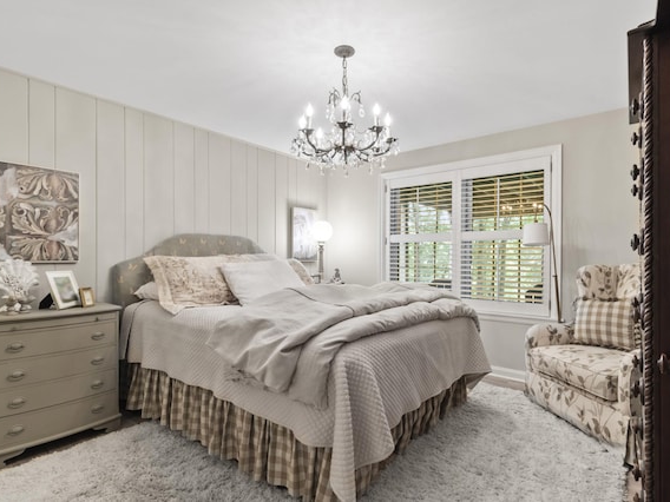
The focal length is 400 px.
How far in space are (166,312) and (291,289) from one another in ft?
3.06

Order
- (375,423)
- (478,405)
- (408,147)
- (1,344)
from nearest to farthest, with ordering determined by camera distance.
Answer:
(375,423) → (1,344) → (478,405) → (408,147)

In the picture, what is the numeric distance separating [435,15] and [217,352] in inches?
84.0

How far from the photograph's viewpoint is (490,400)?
3177 mm

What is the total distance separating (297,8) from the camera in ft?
6.60

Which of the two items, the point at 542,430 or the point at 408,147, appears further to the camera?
the point at 408,147

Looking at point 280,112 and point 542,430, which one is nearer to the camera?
point 542,430

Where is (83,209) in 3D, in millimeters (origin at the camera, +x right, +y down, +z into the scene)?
(-1933, -322, 3102)

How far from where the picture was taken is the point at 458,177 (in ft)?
14.0

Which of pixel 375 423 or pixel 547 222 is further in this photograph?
pixel 547 222

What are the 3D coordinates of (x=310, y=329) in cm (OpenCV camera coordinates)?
(-12, 38, 194)

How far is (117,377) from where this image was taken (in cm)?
284

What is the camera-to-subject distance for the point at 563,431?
2588 millimetres

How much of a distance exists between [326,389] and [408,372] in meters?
0.57

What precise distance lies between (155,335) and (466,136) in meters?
3.43

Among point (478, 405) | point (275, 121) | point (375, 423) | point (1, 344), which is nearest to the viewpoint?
point (375, 423)

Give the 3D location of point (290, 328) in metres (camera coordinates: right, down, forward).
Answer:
(-0.23, 0.40, 2.08)

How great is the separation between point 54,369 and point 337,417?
6.38 ft

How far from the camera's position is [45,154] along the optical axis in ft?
9.54

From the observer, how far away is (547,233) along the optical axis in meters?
3.40

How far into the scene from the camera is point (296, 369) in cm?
184

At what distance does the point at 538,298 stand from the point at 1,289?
13.9ft

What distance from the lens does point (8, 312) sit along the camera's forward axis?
2476 millimetres
